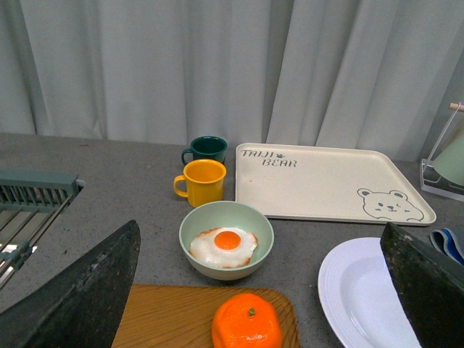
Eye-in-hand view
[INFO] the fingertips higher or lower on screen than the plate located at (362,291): Higher
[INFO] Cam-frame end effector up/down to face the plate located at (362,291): Down
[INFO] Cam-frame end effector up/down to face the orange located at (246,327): Down
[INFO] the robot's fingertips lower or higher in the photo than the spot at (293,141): Lower
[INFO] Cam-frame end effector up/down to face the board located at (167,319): Down
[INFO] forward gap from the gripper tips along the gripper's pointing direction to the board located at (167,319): 136 mm
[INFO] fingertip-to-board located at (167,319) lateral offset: 87 mm left
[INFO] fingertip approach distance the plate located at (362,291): 190 mm
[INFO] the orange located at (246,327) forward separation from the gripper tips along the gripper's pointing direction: 95 mm
